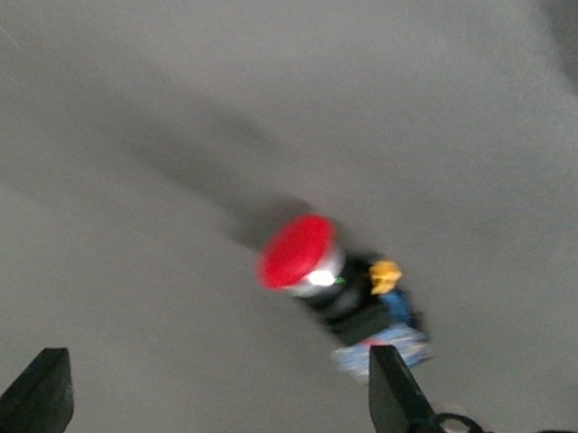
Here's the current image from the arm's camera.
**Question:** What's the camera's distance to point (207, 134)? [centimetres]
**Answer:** approx. 22cm

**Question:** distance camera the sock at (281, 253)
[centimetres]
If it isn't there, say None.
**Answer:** None

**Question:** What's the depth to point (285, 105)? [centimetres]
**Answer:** approx. 21cm

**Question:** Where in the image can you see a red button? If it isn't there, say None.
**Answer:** (336, 287)

